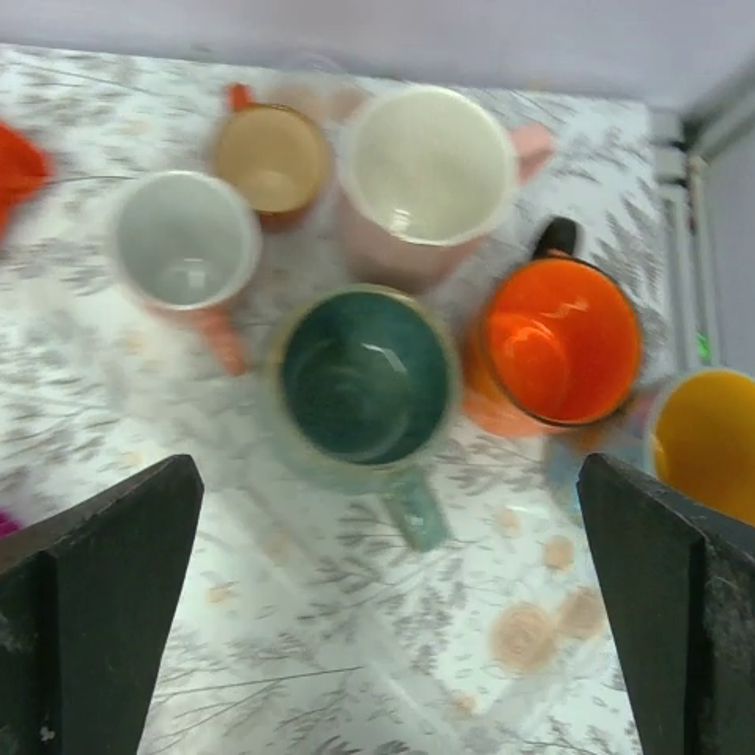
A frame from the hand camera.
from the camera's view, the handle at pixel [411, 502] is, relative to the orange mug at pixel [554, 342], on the left.
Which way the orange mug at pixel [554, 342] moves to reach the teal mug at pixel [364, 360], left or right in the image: left.
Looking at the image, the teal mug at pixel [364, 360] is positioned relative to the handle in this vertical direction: up.
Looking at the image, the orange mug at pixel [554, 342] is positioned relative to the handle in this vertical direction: up.
